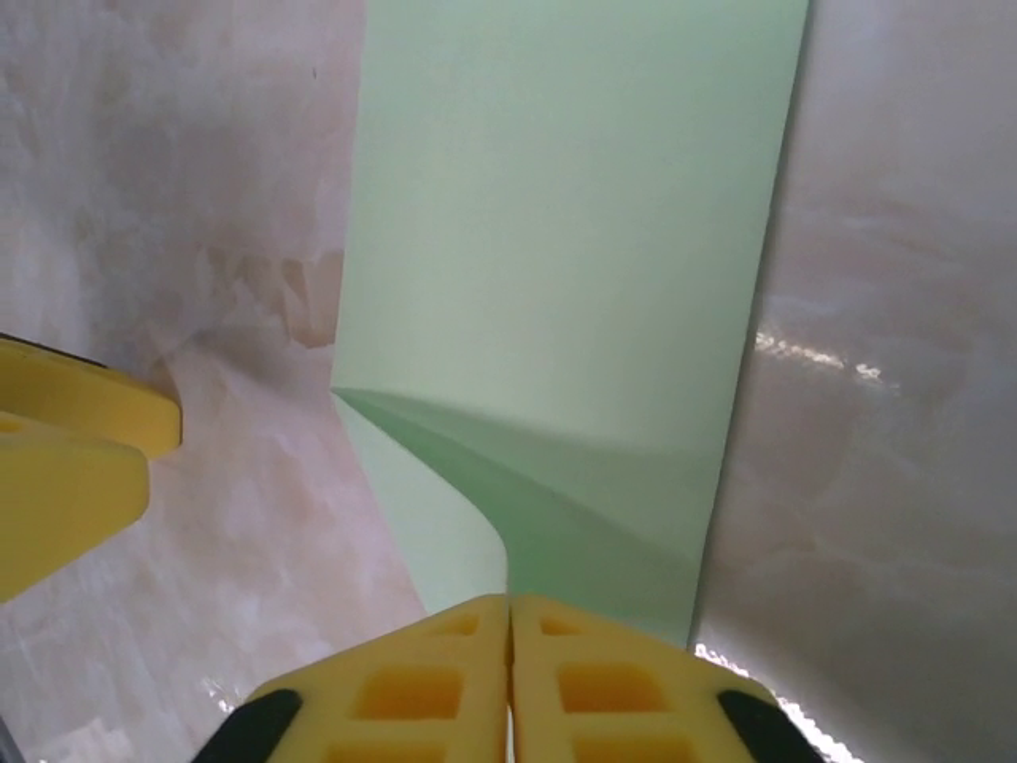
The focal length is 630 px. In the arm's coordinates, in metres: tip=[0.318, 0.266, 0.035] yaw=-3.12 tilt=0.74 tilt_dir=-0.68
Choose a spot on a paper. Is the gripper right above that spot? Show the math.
Paper: pixel (566, 159)
Spot straight below the gripper: (593, 580)
Offset right in the image ≈ -0.004 m
Offset up in the image ≈ 0.077 m
Image right, in the arm's axes = (cos(yaw), sin(yaw)) = (cos(-3.12), sin(-3.12)) = (-1.000, -0.022)
Image up, in the arm's axes = (-sin(yaw), cos(yaw)) = (0.022, -1.000)
Move = offset right × image right + offset up × image up = -0.004 × (-1.000, -0.022) + 0.077 × (0.022, -1.000) = (0.006, -0.077) m
Target = tip + move = (0.318, 0.266) + (0.006, -0.077) = (0.324, 0.189) m
Distance to move = √(0.006² + (-0.077)²) = 0.077 m
Lined up (within 0.02 m)? 0.077 ≥ 0.02, so no
